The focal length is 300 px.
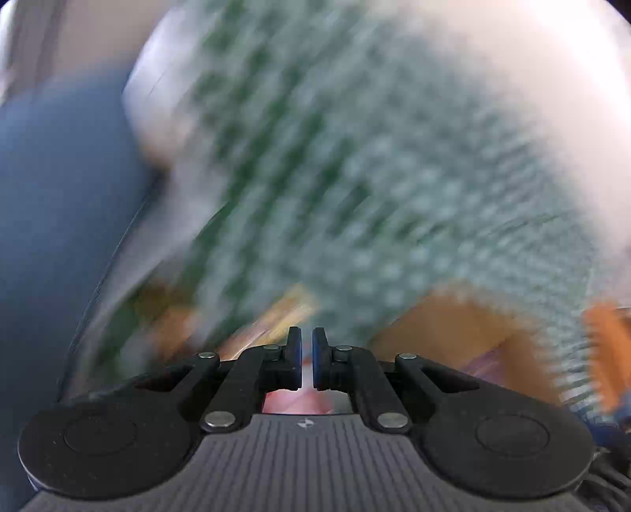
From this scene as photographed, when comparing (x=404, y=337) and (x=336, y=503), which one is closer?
(x=336, y=503)

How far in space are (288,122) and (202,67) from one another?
0.473 ft

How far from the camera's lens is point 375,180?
0.451 meters

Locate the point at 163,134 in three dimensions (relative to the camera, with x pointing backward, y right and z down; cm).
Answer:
(-25.2, -14.6, -13.1)

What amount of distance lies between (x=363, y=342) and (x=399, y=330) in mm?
56

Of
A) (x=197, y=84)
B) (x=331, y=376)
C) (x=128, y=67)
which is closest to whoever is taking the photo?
(x=331, y=376)

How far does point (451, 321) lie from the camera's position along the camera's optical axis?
0.891 ft

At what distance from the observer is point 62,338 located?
0.504ft

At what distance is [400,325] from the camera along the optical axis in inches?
13.59

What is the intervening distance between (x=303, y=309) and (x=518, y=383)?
39.9 cm

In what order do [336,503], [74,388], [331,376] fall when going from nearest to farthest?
[336,503] → [331,376] → [74,388]

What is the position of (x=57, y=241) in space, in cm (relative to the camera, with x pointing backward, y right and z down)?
(-13.7, -16.1, -1.4)

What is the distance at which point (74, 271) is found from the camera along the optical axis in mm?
163

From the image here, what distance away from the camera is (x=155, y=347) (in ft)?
0.773

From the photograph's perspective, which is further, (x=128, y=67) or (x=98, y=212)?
(x=128, y=67)

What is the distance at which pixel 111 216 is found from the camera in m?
0.216

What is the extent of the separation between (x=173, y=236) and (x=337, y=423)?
0.910 feet

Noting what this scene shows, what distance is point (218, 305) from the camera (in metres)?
0.310

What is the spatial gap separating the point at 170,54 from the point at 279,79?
5.92 inches

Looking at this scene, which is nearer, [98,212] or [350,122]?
[98,212]

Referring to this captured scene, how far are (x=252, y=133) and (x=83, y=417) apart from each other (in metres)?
0.400

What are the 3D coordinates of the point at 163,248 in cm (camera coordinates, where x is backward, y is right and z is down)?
(-27.6, -14.7, -1.5)

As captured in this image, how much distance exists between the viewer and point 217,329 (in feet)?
0.954
